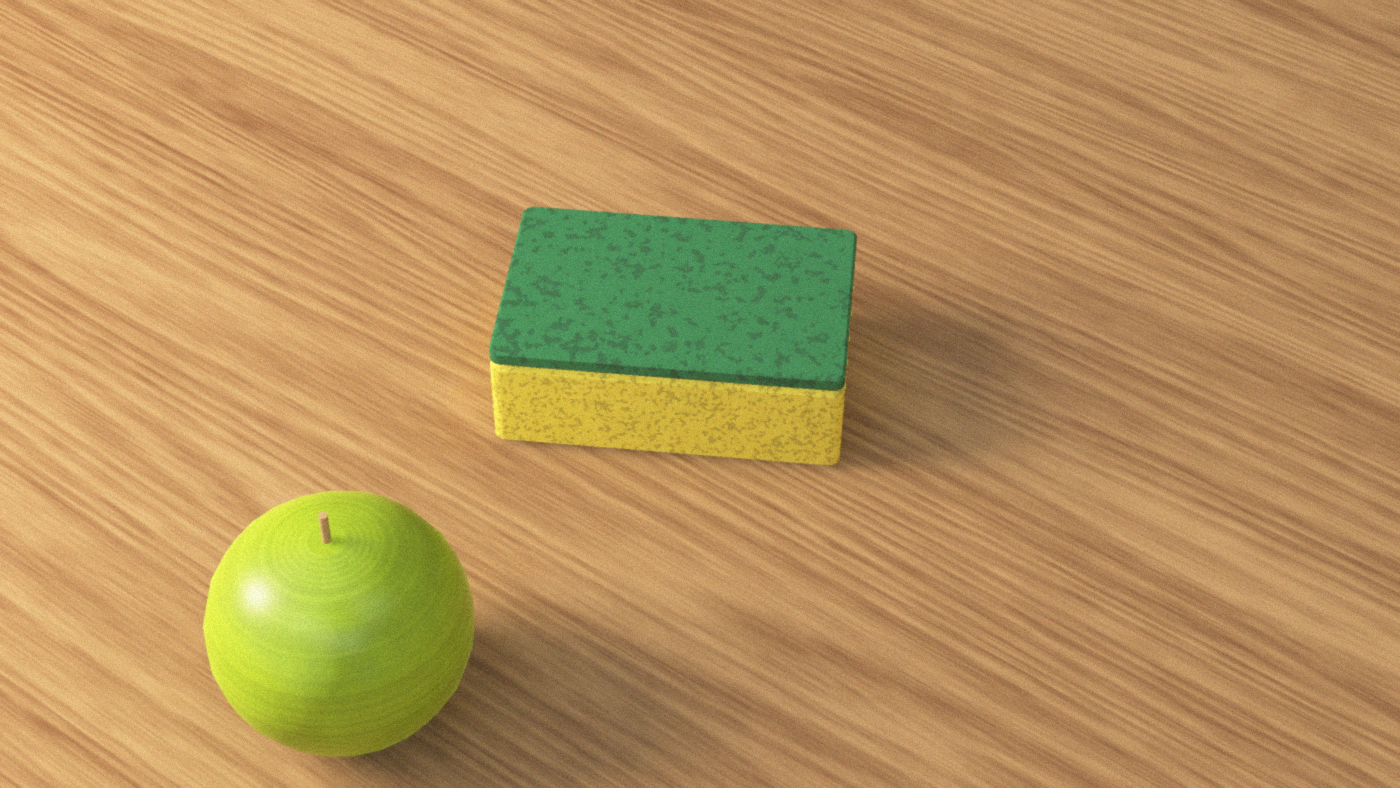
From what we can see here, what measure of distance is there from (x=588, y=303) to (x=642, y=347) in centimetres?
2.7

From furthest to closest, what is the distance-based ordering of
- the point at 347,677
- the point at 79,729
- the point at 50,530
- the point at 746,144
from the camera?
the point at 746,144 > the point at 50,530 > the point at 79,729 > the point at 347,677

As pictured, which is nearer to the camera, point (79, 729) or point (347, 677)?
point (347, 677)

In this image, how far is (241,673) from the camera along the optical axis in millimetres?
595

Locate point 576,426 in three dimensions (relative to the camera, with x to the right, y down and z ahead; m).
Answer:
(-0.040, 0.010, 0.713)

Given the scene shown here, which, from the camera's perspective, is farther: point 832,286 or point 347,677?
point 832,286

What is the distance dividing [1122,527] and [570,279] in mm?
194

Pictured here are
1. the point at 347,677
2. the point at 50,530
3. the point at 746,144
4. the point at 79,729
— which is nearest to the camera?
the point at 347,677

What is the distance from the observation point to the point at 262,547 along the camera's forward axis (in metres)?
0.602

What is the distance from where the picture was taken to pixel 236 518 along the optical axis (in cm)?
69.8

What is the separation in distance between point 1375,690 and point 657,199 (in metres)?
0.311

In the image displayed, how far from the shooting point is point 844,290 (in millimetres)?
716

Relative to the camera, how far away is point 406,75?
2.835 feet

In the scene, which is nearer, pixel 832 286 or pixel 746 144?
pixel 832 286

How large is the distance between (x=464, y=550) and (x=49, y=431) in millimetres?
149

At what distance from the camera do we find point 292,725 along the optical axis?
598mm

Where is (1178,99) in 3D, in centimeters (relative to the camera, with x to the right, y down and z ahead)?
(18.5, -11.4, 85.7)

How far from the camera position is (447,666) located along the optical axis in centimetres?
60.7

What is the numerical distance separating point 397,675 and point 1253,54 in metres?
0.464

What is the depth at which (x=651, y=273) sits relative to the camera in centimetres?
72.1

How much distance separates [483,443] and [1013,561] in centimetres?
17.5

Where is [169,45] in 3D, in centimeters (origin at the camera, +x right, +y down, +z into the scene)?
(-21.0, -13.8, 87.7)

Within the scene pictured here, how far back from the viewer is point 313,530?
1.975 ft
